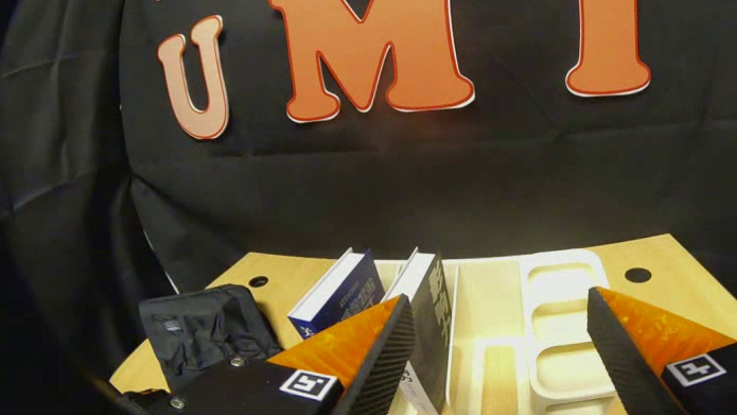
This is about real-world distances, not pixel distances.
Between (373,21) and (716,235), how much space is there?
913mm

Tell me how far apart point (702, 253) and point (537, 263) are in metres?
0.608

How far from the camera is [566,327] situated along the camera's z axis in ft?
0.959

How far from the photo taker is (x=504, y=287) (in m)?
0.415

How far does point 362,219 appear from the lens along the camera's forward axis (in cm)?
71.5

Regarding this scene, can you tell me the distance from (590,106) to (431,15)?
1.017 ft

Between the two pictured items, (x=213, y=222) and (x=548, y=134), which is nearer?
(x=548, y=134)

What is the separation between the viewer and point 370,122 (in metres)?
0.567

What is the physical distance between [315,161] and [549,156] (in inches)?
17.26

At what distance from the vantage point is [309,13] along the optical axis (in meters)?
0.477

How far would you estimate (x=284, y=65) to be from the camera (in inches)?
21.65

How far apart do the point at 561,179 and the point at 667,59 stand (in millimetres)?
318

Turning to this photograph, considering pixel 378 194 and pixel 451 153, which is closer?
pixel 451 153

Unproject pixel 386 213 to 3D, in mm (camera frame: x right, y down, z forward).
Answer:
(36, 14, 687)

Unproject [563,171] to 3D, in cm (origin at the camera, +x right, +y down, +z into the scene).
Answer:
(34.0, -6.5, 52.0)

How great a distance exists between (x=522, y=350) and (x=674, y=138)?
19.95 inches

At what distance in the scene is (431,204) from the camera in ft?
2.104

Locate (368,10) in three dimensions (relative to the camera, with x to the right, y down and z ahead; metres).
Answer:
(-0.023, -0.338, 0.446)

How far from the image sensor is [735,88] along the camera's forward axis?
11.67 inches

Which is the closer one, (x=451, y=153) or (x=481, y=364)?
(x=481, y=364)

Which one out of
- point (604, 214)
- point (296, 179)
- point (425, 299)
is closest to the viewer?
point (425, 299)

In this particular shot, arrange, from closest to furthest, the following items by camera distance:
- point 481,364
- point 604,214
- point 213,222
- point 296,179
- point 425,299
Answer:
point 425,299, point 481,364, point 604,214, point 296,179, point 213,222

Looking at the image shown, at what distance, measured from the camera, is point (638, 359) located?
0.229 ft
